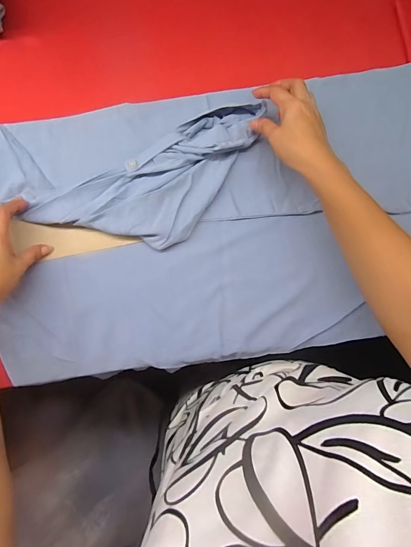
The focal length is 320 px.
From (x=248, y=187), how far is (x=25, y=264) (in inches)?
12.27

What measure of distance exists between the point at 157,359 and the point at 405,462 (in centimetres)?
29.6

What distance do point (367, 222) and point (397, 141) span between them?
0.217 meters

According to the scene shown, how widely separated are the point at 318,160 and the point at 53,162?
1.164 ft

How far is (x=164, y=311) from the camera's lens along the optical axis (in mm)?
436

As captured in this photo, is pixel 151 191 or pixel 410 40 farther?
pixel 410 40

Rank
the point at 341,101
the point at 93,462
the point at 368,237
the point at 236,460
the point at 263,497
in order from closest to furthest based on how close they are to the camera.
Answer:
the point at 263,497
the point at 236,460
the point at 368,237
the point at 341,101
the point at 93,462

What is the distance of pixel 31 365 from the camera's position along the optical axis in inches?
16.64

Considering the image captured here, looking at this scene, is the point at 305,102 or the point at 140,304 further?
the point at 140,304

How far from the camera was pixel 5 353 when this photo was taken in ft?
1.384

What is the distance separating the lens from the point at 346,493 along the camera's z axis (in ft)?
0.650

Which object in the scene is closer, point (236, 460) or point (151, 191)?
point (236, 460)

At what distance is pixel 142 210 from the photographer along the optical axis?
411 millimetres

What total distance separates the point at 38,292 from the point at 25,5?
0.453 meters

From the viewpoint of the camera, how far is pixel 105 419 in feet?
3.132

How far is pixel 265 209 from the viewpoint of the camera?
0.445 metres

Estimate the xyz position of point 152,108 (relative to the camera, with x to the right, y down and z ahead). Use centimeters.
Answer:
(-7.7, -24.4, 43.3)

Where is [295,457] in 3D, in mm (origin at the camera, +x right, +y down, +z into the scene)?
(60, 121, 234)

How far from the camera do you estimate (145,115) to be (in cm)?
43.2

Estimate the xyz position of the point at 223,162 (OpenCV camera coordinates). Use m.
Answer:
(0.025, -0.162, 0.437)

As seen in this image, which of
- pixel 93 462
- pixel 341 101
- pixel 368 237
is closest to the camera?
pixel 368 237

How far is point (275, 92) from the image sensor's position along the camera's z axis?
0.370 metres

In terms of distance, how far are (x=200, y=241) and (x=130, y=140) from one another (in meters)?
0.177
